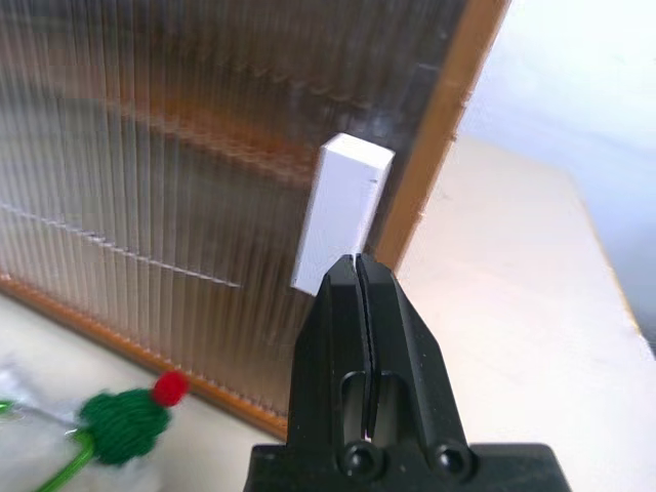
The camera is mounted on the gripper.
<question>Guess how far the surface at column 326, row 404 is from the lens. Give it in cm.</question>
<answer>6.7</answer>
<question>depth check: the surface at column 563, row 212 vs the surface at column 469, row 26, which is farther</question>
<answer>surface at column 563, row 212</answer>
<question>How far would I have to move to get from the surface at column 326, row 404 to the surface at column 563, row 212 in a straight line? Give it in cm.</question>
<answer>59.8</answer>
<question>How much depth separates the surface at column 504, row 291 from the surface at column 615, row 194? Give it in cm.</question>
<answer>37.0</answer>
